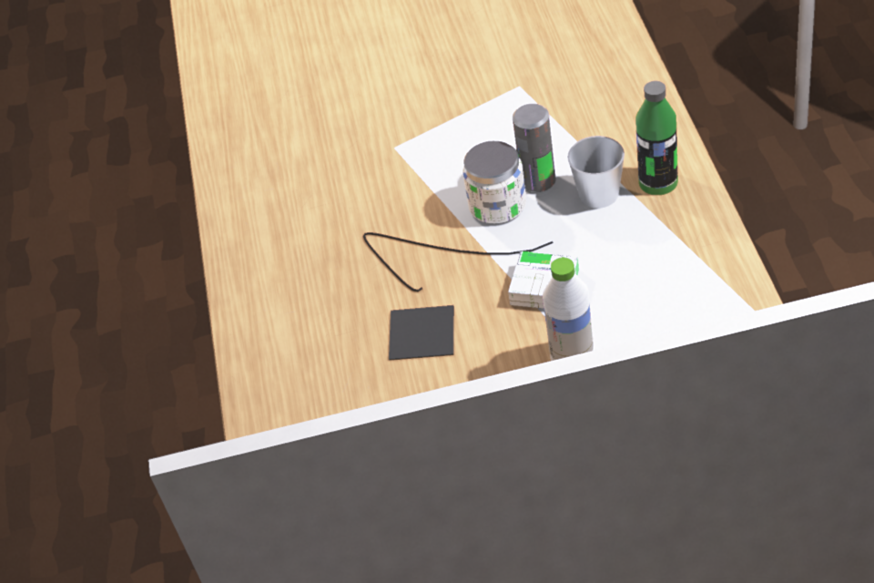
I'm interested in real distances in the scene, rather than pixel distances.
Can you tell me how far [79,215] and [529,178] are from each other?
4.551 feet

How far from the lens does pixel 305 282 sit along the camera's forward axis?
2.13 m

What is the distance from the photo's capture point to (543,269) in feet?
6.72

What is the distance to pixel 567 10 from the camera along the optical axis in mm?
2473

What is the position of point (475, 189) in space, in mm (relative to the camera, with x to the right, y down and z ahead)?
(55, -145, 2113)

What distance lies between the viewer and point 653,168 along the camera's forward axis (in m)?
2.11

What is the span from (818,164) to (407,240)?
1.20 metres

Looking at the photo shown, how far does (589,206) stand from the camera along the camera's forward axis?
2.15m

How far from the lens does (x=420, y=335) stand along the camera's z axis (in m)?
2.03

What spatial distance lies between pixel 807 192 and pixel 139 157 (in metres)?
1.46

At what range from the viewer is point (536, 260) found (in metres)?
2.06

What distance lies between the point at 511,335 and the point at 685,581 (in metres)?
0.42

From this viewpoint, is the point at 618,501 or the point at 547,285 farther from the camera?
the point at 547,285

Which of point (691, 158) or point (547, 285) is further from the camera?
point (691, 158)

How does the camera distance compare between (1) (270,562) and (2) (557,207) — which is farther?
(2) (557,207)

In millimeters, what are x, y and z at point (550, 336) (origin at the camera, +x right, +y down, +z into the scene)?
(147, 59, 1925)

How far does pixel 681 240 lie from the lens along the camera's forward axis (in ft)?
6.85
